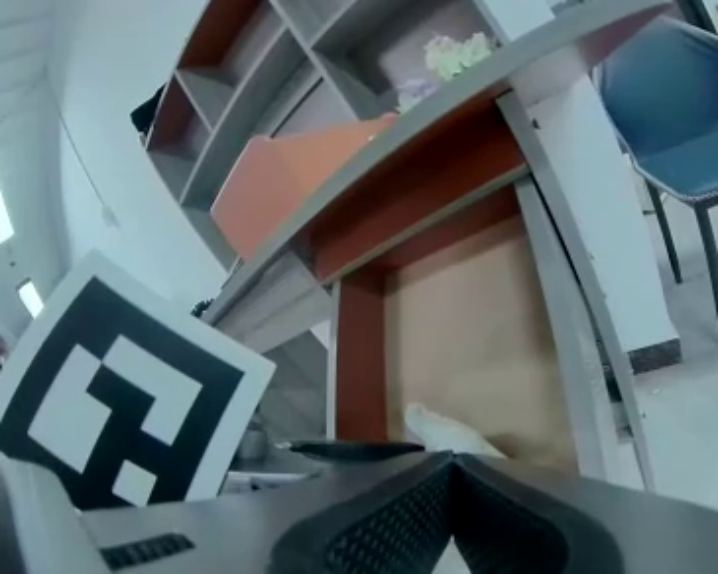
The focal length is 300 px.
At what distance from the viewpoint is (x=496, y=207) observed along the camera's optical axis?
0.690 ft

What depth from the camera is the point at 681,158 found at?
0.42 m

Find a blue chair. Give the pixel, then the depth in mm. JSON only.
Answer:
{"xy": [709, 144], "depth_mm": 371}

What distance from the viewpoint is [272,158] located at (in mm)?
245

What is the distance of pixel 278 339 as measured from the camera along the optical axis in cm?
38.7

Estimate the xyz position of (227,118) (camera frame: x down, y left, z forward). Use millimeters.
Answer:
(-358, 303, 614)

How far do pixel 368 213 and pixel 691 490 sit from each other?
0.77 meters

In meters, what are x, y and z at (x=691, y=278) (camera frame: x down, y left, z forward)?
(-0.045, -1.026, 0.547)

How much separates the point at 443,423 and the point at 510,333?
0.260 ft

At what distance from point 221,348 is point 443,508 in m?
0.09

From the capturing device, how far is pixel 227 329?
44.1cm

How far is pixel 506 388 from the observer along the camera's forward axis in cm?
17.5

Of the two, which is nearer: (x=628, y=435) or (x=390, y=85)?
(x=628, y=435)

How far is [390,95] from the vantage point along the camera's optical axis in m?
0.53

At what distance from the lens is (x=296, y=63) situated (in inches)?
21.99

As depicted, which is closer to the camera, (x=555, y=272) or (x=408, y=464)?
(x=408, y=464)

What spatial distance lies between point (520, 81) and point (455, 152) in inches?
2.46

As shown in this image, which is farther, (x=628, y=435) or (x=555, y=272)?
(x=628, y=435)
